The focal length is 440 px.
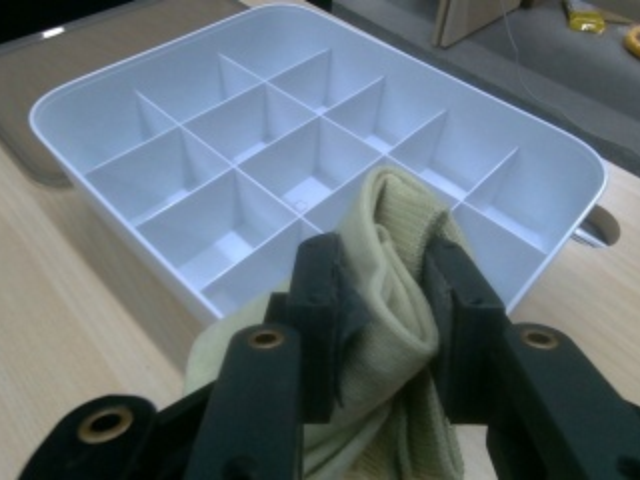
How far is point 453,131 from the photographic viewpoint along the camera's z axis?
329 millimetres

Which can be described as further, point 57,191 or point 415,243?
point 57,191

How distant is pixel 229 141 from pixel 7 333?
19.8cm

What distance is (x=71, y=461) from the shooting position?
2.04 inches

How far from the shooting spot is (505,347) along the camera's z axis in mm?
66

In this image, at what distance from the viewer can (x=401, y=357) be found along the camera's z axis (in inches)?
3.13

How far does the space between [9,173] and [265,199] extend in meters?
0.231

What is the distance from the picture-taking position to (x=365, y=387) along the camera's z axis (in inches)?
3.23

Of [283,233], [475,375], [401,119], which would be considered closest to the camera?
[475,375]

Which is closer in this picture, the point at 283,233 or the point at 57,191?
the point at 283,233

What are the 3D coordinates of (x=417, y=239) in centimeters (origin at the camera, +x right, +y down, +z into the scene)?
(2.2, 0.0, 9.7)

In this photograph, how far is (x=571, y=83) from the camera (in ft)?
5.848

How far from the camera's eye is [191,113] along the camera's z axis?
36.8cm

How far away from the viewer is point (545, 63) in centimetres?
187.2

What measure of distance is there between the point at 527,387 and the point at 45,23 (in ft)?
2.259

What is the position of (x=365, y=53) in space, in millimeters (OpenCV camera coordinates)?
(37, -152, 350)

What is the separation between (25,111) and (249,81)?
0.709ft
